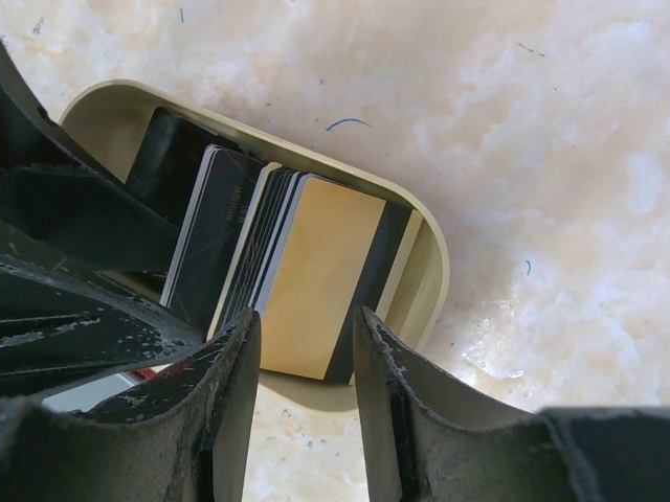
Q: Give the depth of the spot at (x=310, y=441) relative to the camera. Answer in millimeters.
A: Somewhere near 238 millimeters.
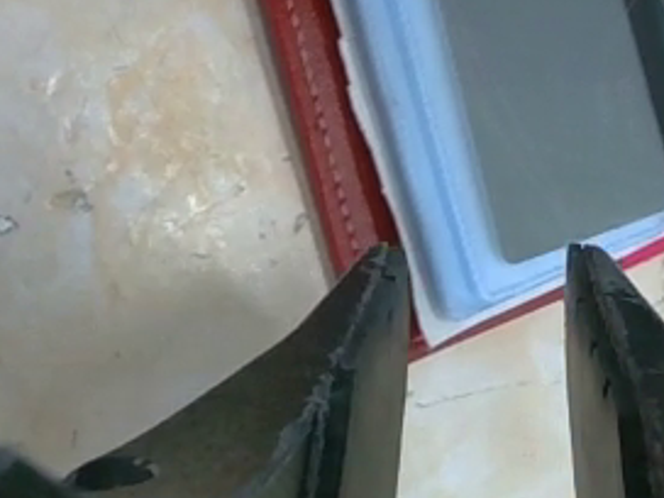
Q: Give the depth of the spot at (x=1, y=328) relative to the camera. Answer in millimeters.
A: Somewhere near 156 millimeters.
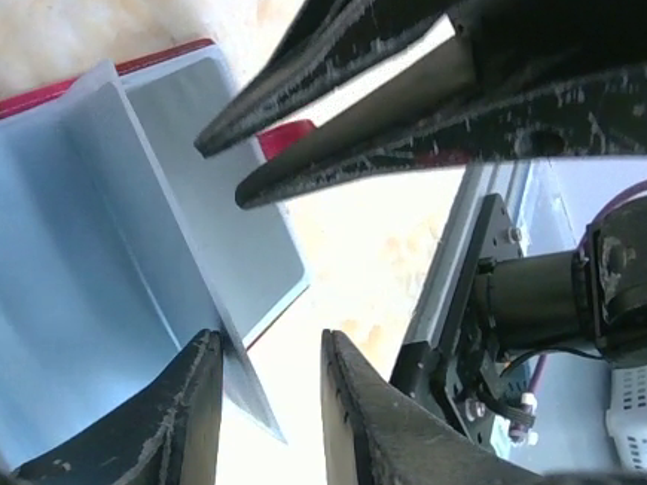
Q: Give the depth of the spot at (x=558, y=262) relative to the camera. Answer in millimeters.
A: Somewhere near 401 millimeters.
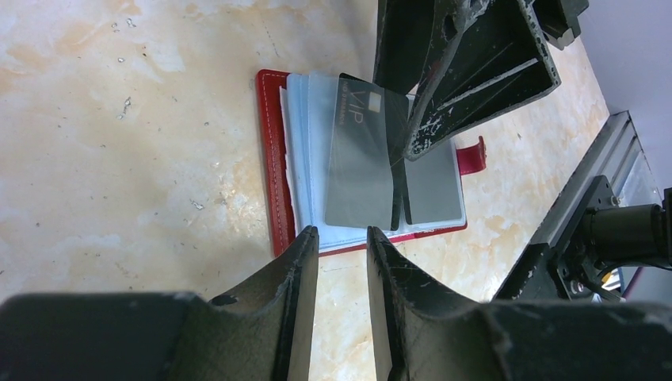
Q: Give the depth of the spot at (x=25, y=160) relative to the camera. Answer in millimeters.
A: Somewhere near 126 millimeters.
